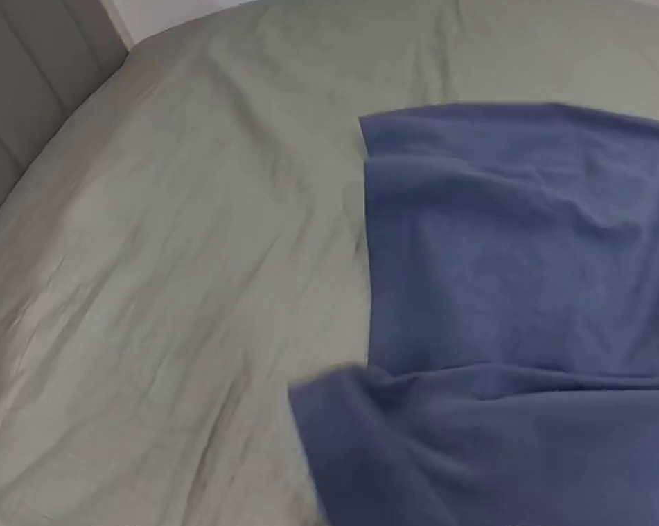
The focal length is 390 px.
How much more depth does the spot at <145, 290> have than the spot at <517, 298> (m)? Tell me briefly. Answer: Estimated 0.059 metres.
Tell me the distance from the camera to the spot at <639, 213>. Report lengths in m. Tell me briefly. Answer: That's 0.224 metres.
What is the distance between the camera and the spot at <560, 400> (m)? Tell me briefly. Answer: About 0.152 metres.
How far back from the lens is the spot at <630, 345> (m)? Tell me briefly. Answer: Somewhere near 0.165 metres.
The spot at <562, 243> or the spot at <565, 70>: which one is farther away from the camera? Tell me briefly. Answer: My answer is the spot at <565, 70>.
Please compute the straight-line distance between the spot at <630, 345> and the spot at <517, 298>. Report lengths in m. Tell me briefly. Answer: ~0.068 metres
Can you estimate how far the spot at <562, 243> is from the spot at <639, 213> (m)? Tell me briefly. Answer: The distance is about 0.082 metres.
